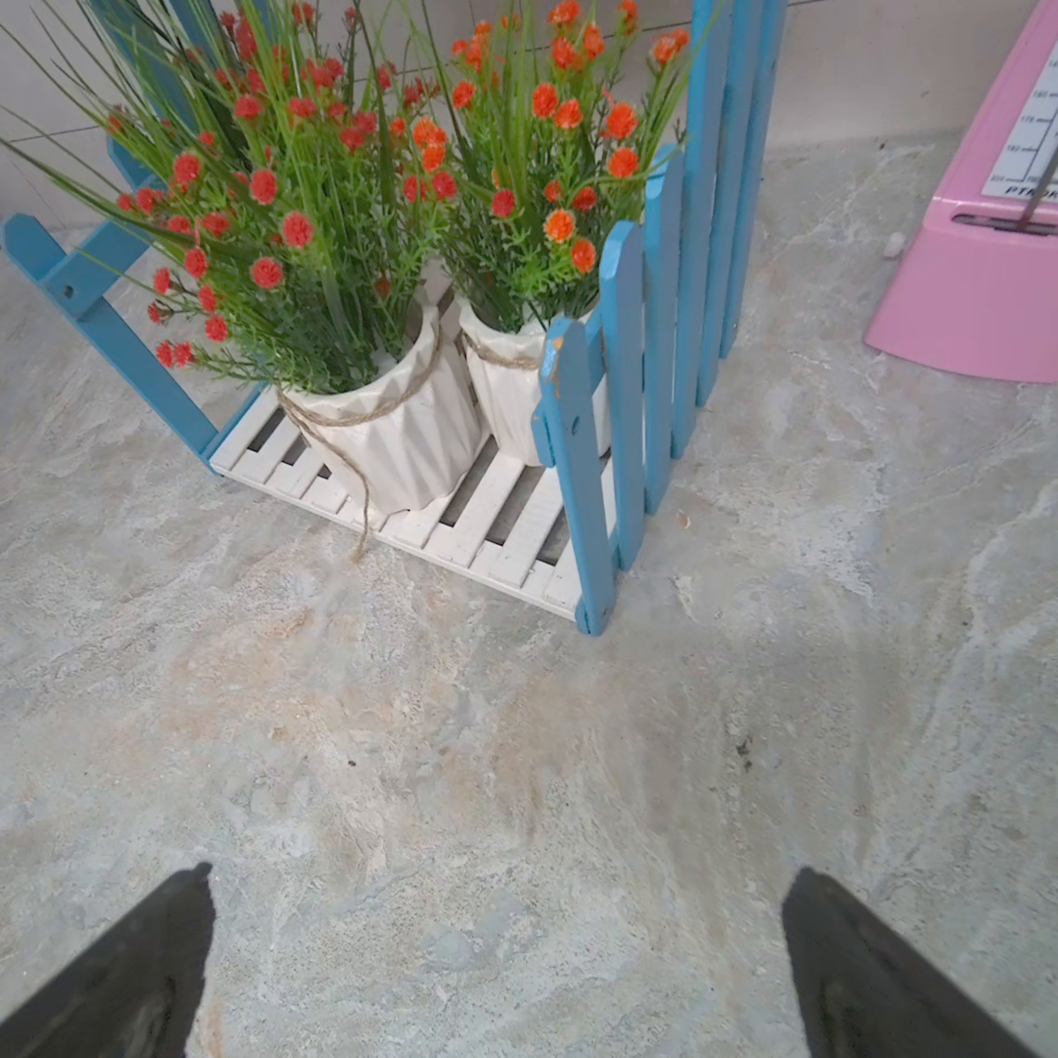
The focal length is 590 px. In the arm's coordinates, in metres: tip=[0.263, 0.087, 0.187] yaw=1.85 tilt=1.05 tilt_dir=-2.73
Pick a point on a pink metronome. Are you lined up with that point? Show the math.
Pink metronome: at (1054, 174)
Going straight down, the gripper lands at: (603, 935)
Error right in the image ≈ 0.226 m
Error up in the image ≈ 0.264 m
Image right, in the arm's axes = (cos(yaw), sin(yaw)) = (cos(1.85), sin(1.85)) = (-0.276, 0.961)
Image up, in the arm's axes = (-sin(yaw), cos(yaw)) = (-0.961, -0.276)
Move = error right × image right + error up × image up = 0.226 × (-0.276, 0.961) + 0.264 × (-0.961, -0.276) = (-0.316, 0.144) m
New position = tip + move = (0.263, 0.087) + (-0.316, 0.144) = (-0.053, 0.231) m
Length of the move = √((-0.316)² + 0.144²) = 0.347 m
Lined up (within 0.02 m)? 0.347 ≥ 0.02, so no
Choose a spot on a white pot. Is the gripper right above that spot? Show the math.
White pot: at (413, 450)
Going straight down, the gripper lands at: (603, 935)
Error right in the image ≈ -0.075 m
Error up in the image ≈ 0.197 m
Image right, in the arm's axes = (cos(yaw), sin(yaw)) = (cos(1.85), sin(1.85)) = (-0.276, 0.961)
Image up, in the arm's axes = (-sin(yaw), cos(yaw)) = (-0.961, -0.276)
Move = error right × image right + error up × image up = -0.075 × (-0.276, 0.961) + 0.197 × (-0.961, -0.276) = (-0.169, -0.126) m
New position = tip + move = (0.263, 0.087) + (-0.169, -0.126) = (0.094, -0.039) m
Length of the move = √((-0.169)² + (-0.126)²) = 0.211 m
Lined up (within 0.02 m)? 0.211 ≥ 0.02, so no
